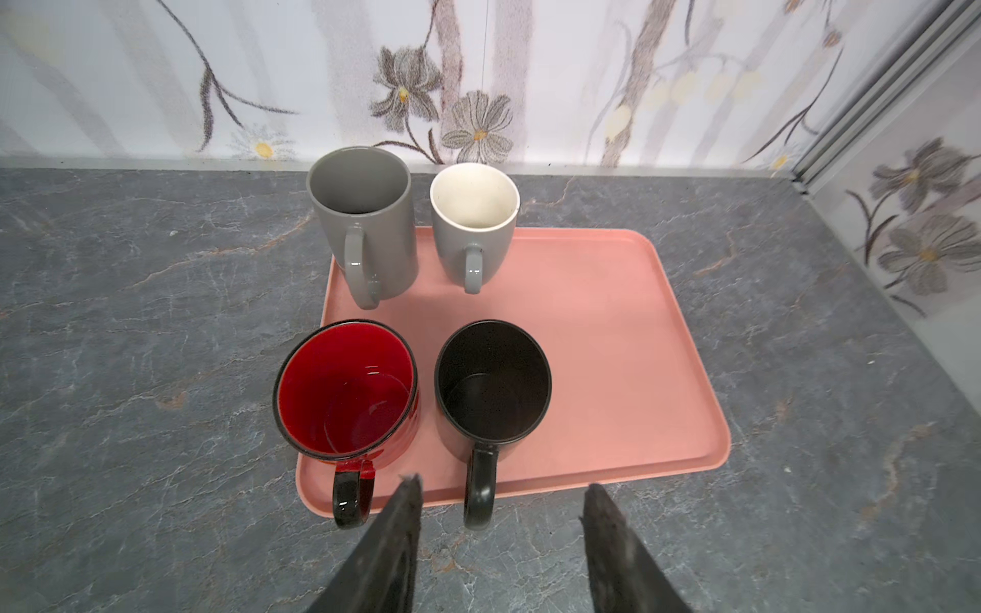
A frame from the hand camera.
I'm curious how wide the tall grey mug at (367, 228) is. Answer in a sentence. My estimate is 76 mm.
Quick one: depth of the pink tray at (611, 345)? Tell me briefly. Roughly 365 mm from the viewpoint.
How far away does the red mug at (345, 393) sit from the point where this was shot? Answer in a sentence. It's about 293 mm away.
